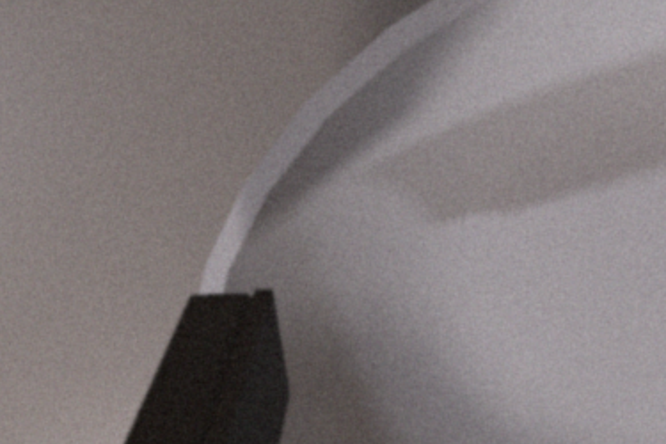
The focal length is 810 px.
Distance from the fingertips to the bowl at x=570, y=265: 34 mm.
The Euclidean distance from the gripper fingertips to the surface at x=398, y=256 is 34 mm.
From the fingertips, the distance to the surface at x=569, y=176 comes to 34 mm.
